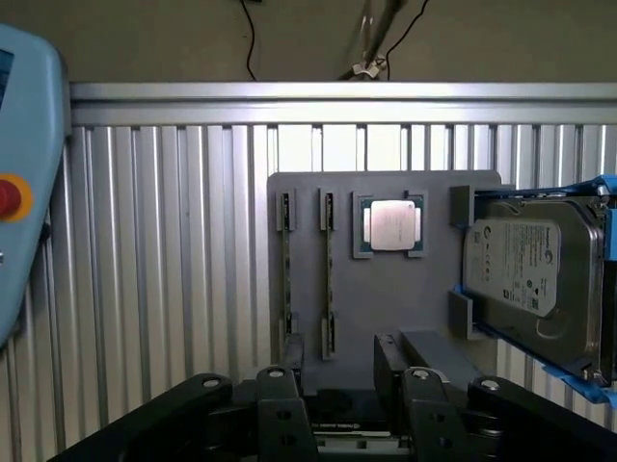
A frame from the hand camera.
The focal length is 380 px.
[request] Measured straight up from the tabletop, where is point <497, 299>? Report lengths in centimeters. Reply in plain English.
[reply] It's 6.2 cm up.
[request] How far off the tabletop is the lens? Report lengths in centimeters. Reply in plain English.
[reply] The camera is at 33.8 cm.
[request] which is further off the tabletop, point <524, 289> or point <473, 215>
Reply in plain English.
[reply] It's point <524, 289>.
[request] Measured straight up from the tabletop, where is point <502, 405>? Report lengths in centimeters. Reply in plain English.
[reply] Its height is 24.7 cm.
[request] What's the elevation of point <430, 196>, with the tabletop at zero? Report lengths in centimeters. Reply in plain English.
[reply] It's 0.0 cm up.
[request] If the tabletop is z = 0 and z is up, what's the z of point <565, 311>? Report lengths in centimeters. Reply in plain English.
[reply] Its height is 12.9 cm.
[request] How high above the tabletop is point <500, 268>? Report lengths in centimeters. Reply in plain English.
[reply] Its height is 6.5 cm.
